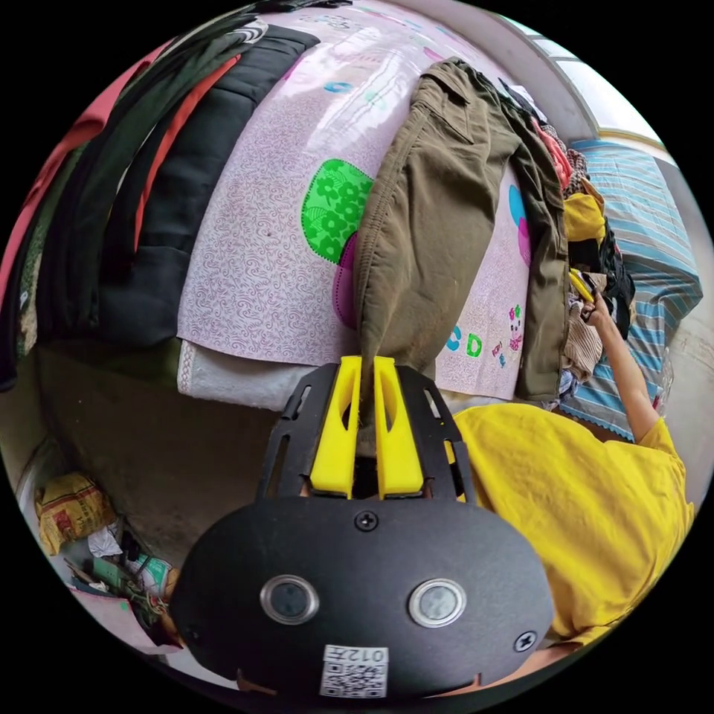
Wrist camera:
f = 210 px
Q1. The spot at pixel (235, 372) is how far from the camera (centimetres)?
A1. ~20.6 cm.

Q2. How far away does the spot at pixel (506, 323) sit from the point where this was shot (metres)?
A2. ~0.424 m.

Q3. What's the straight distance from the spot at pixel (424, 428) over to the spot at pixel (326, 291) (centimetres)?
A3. ~18.3 cm.

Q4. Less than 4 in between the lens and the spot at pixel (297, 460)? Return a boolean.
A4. True

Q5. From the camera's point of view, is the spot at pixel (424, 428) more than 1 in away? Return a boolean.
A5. True

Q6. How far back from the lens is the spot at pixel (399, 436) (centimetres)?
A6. ~7.8 cm.

